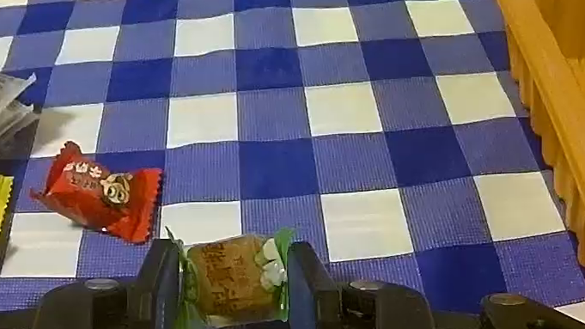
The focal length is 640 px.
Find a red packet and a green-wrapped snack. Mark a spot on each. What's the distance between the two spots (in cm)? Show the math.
Red packet: pixel (106, 200), depth ~ 21.3 cm
Green-wrapped snack: pixel (234, 278), depth ~ 13.7 cm
Gap across the image ~ 4.3 cm
Depth gap = 21.3 - 13.7 = 7.6 cm
Straight-line distance = sqrt(gap across the image**2 + depth gap**2) = sqrt(4.3**2 + 7.6**2) = 8.7 cm
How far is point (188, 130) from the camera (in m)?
0.253
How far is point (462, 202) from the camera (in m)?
0.213
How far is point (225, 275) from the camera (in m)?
0.138
